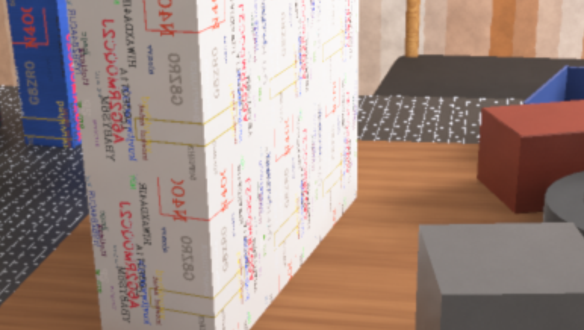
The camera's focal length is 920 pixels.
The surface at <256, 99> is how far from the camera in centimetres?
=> Around 38.5 cm.
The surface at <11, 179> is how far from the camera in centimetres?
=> Around 59.6 cm.
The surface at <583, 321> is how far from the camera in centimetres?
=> Around 31.0 cm.
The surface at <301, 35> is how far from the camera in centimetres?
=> Around 43.1 cm.
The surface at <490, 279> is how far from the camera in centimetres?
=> Around 31.7 cm.
